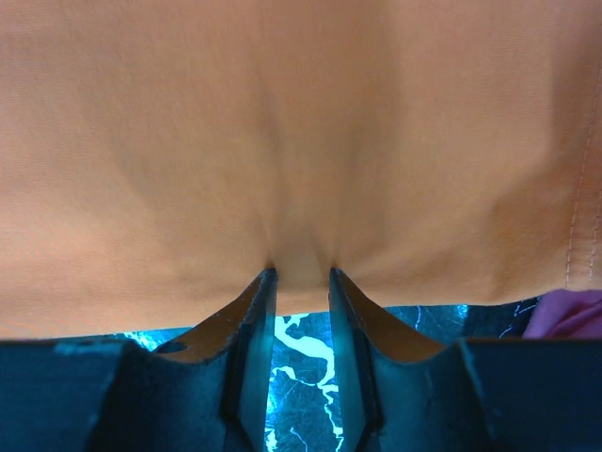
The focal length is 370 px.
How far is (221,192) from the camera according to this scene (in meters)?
0.128

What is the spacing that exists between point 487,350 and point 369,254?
0.107 meters

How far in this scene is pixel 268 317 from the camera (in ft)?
0.384

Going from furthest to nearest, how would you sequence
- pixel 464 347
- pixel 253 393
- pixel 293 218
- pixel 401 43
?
1. pixel 293 218
2. pixel 401 43
3. pixel 253 393
4. pixel 464 347

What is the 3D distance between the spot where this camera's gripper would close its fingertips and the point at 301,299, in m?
0.010

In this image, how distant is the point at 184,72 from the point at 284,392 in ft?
0.511

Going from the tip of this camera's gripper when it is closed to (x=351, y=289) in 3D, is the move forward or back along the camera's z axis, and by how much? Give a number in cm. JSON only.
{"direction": "back", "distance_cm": 3.0}

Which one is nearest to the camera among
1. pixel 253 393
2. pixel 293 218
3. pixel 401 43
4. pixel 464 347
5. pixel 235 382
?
pixel 464 347

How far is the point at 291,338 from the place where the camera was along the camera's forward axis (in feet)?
0.561

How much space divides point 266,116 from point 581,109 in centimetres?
9.8

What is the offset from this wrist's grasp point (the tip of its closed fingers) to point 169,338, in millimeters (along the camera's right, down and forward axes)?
(-59, 30, 16)

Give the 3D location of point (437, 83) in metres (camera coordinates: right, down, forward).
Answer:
(0.040, -0.044, 0.110)

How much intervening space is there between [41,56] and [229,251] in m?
0.083

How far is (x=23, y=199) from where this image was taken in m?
0.126

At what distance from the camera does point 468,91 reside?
0.110m

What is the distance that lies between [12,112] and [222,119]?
0.064m

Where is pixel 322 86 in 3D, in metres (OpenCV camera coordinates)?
(0.005, -0.043, 0.110)

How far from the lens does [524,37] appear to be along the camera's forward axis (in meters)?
0.104

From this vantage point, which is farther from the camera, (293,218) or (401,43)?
(293,218)

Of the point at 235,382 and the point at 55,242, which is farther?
the point at 55,242

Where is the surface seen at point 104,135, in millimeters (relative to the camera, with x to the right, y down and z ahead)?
(-64, -30, 116)

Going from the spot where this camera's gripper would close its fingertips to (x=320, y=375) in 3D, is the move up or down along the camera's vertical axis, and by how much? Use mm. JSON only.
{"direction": "down", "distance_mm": 53}

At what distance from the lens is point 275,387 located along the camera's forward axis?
18.8 cm

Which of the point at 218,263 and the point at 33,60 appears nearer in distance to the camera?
the point at 33,60

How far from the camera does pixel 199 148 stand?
0.120m

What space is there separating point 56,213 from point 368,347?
0.389 feet

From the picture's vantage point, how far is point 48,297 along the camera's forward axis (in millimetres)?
149
